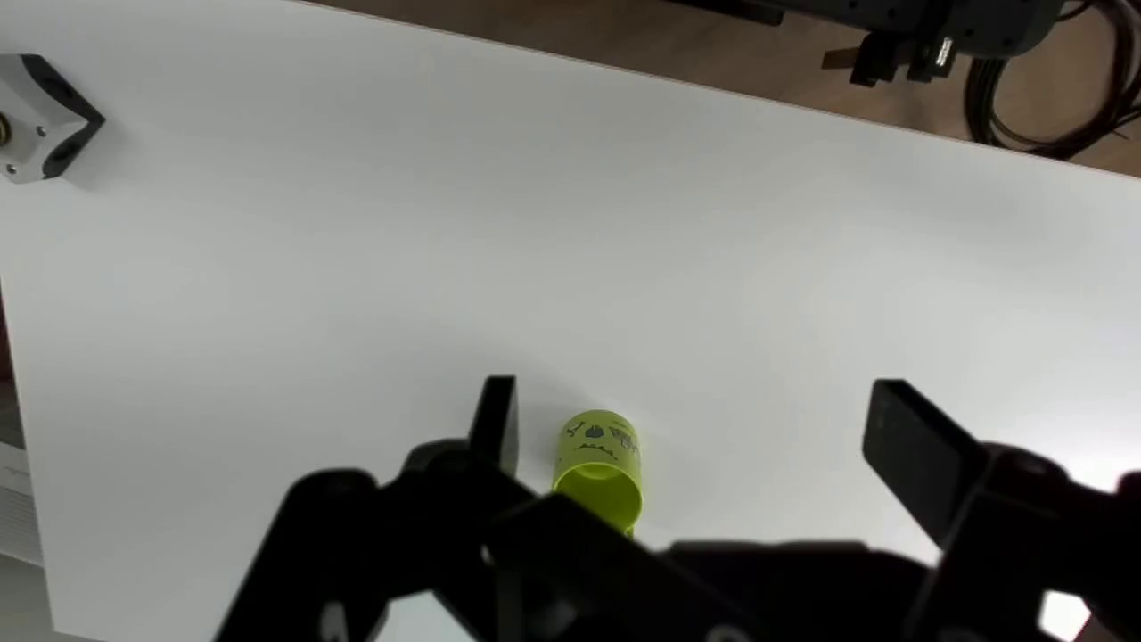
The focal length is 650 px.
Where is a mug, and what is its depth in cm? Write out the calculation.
Position in the image: (600, 446)
Opposite edges: (555, 466), (641, 477)
Apparent size = sqrt((641 - 555)^2 + (477 - 466)^2) = 87 px
True size ≈ 7.8 cm
Distance from the camera = focal length * true size / apparent size = 650 * 7.8 / 87 = 58.3 cm
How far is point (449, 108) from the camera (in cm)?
56.9
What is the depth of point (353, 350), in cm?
66.4
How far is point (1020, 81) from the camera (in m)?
1.271
